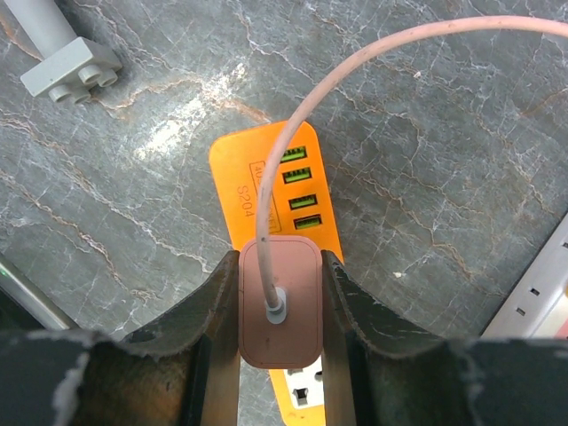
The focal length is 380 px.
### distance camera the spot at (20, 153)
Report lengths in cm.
The camera is 19.6 cm from the spot at (20, 153).

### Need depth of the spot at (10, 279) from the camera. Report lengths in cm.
It's about 21.1 cm away.

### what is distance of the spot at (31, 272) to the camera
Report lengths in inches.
Roughly 8.3 in from the viewpoint.

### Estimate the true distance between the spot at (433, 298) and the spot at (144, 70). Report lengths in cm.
Roughly 19.8 cm.

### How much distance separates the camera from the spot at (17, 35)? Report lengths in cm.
18.3 cm.

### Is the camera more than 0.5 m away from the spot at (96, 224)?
No.

